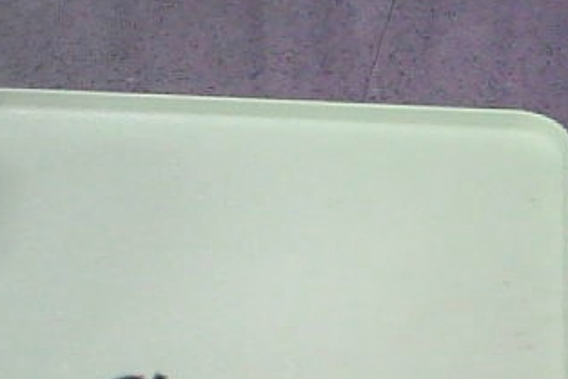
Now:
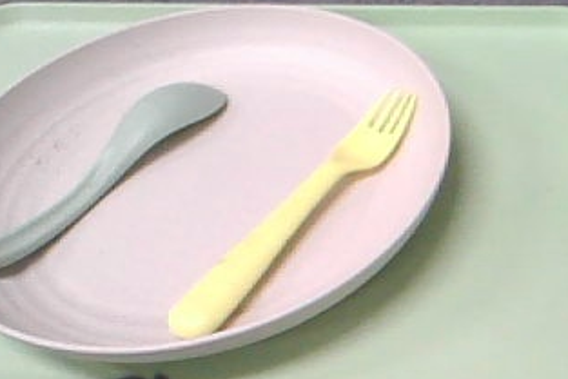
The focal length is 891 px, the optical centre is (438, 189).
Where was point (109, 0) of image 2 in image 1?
[90, 88]
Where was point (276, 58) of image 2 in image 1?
[249, 149]
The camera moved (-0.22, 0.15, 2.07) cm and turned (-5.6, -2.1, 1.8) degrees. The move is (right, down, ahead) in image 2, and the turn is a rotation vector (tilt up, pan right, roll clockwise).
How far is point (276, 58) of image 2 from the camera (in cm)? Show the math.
Same point in image 1: (249, 149)
Lens distortion: small
Corrected for the turn = (249, 149) rotated by (5.6, 2.1, -1.8) degrees = (279, 67)
Shift in y = 67 - 58 = 9 px, too small to triangulate
Depth: about 46.3 cm
